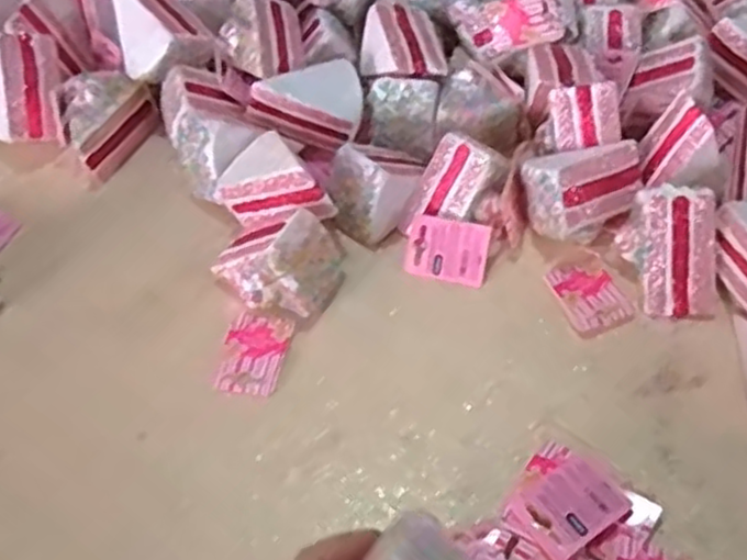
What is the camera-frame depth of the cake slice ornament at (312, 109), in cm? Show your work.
Edges: (247, 106), (364, 106)
Physical span parallel to the image plane ≈ 9.9 cm
Span in pixels = 364 − 247 = 117 px
Focal length ≈ 780 px
Distance = focal length × physical span / span in pixels = 780 × 9.9 / 117 = 66.0 cm
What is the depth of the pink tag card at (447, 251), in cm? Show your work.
Edges: (405, 236), (490, 252)
Physical span parallel to the image plane ≈ 6.6 cm
Span in pixels = √((490 − 405)² + (252 − 236)²) = 86 px
Distance = focal length × physical span / span in pixels = 780 × 6.6 / 86 = 59.9 cm
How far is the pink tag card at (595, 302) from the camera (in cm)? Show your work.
Edges: (556, 266), (596, 335)
Physical span parallel to the image plane ≈ 5.9 cm
Span in pixels = √((596 − 556)² + (335 − 266)²) = 80 px
Distance = focal length × physical span / span in pixels = 780 × 5.9 / 80 = 57.5 cm
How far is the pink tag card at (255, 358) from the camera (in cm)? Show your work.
Edges: (264, 314), (245, 395)
Physical span parallel to the image plane ≈ 6.0 cm
Span in pixels = √((264 − 245)² + (395 − 314)²) = 83 px
Distance = focal length × physical span / span in pixels = 780 × 6.0 / 83 = 56.4 cm
